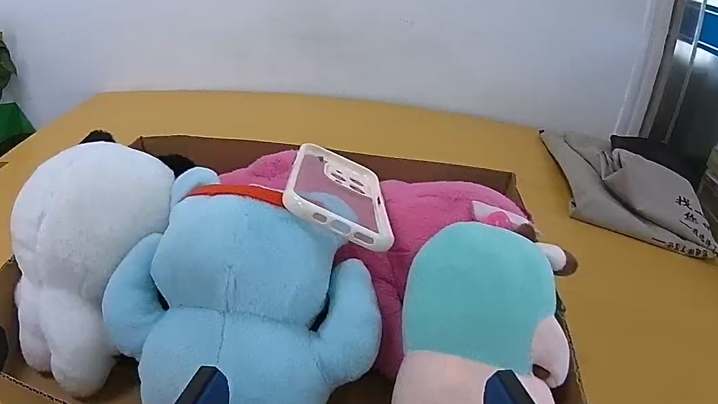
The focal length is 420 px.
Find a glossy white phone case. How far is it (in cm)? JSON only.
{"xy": [338, 195], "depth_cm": 29.2}
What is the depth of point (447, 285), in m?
0.240
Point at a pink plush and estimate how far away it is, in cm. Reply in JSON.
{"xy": [449, 210], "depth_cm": 32.0}
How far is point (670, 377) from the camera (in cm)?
33.6
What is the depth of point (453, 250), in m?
0.246
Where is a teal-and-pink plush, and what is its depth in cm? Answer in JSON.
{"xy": [477, 326], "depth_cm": 22.5}
